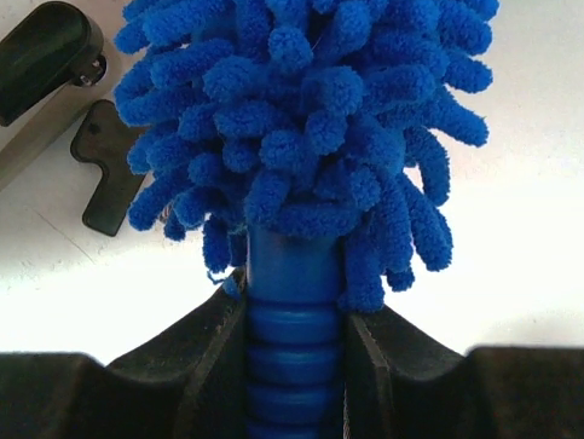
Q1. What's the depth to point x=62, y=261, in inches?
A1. It's 10.7 inches away.

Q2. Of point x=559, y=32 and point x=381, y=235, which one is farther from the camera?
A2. point x=559, y=32

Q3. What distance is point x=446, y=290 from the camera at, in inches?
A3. Looks like 13.3 inches.

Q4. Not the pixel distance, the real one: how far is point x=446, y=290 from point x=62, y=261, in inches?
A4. Around 9.9 inches, point to point.

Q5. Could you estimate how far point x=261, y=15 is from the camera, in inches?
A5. Maybe 3.8 inches.

